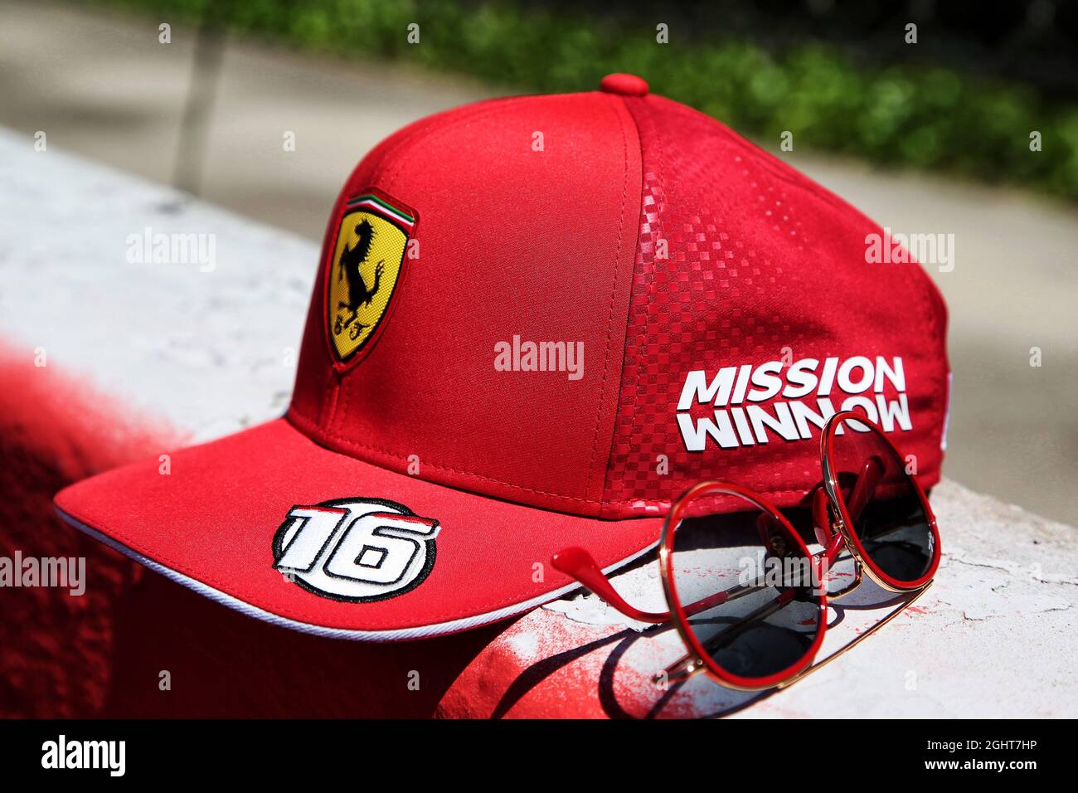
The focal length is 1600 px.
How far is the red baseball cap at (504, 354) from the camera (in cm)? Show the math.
Endpoints: (61, 516), (908, 252)
Physical size ≈ 26.0 cm
Apparent size = √((908 - 61)² + (516 - 252)²) = 887 px
Distance = focal length × physical size / apparent size = 1600 × 26.0 / 887 = 46.9 cm
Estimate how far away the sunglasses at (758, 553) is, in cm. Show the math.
Endpoints: (603, 602), (900, 453)
Physical size ≈ 9.4 cm
Apparent size = √((900 - 603)² + (602 - 453)²) = 332 px
Distance = focal length × physical size / apparent size = 1600 × 9.4 / 332 = 45.3 cm
